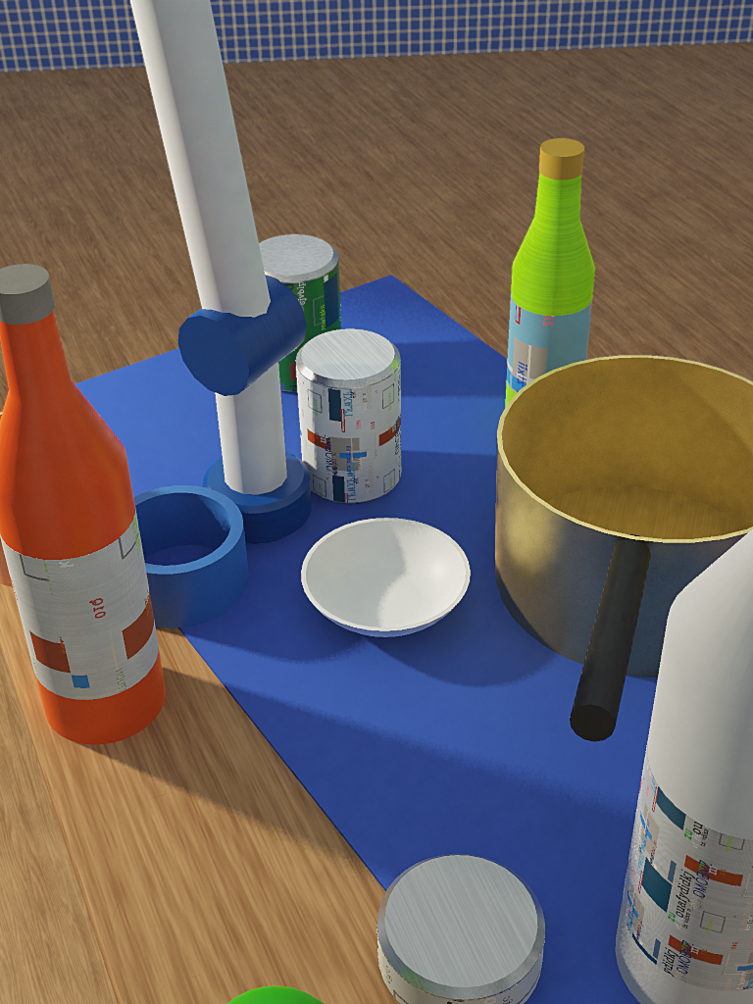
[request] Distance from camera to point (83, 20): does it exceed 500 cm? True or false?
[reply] False
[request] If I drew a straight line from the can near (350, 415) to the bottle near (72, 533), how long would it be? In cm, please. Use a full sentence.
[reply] Going straight from the can near (350, 415) to the bottle near (72, 533) covers 28 cm.
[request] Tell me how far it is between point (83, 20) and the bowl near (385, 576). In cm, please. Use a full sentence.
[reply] Measured point to point, point (83, 20) and the bowl near (385, 576) are 325 cm apart.
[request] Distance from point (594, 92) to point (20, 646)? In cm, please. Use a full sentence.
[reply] The direct distance between point (20, 646) and point (594, 92) works out to 311 cm.
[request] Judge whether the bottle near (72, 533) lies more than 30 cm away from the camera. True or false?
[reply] True
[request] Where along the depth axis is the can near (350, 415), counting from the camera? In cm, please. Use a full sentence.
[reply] Looking through the camera, the can near (350, 415) is about 95 cm away.
